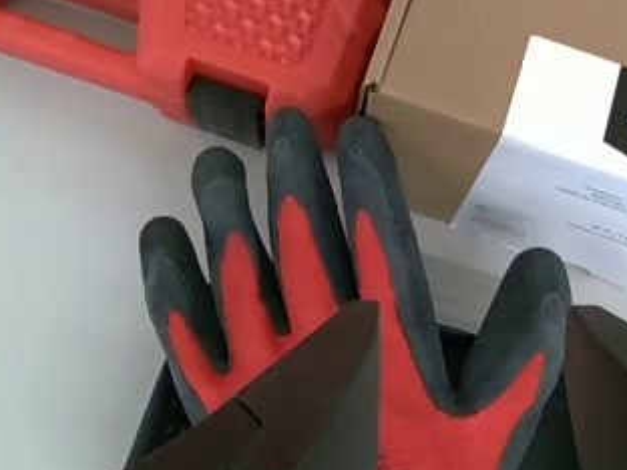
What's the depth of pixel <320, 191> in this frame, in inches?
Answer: It's about 10.8 inches away.
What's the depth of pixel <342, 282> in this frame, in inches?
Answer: It's about 10.5 inches away.
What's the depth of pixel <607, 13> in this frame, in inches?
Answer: It's about 10.6 inches away.
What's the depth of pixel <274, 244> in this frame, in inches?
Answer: It's about 10.8 inches away.
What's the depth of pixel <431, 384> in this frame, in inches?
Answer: It's about 9.8 inches away.
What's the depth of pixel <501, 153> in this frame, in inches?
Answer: It's about 10.8 inches away.
